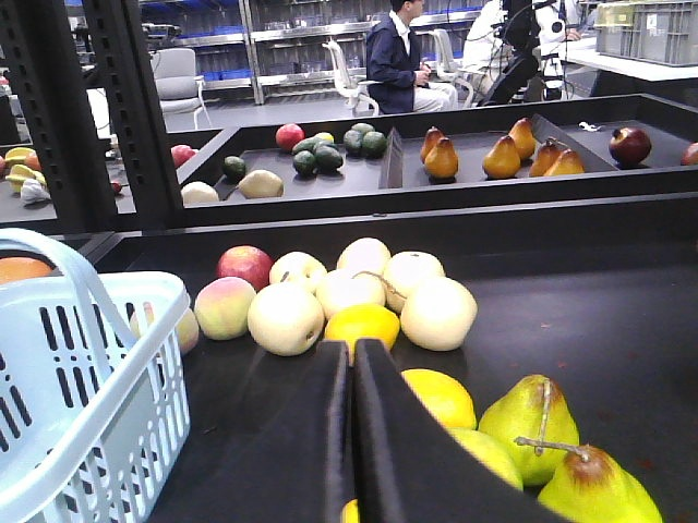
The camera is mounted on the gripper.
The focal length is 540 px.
Q1. What's the camera depth reading for the point at [223, 292]?
a: 1.79 m
b: 0.66 m
c: 1.08 m
d: 2.95 m
A1. b

Q2. Estimate the camera's range to the point at [191, 505].
a: 0.03 m
b: 0.29 m
c: 0.06 m
d: 0.13 m
A2. c

Q3. Checking: how far is the point at [80, 485] from my camera right now?
a: 0.21 m
b: 0.32 m
A3. b

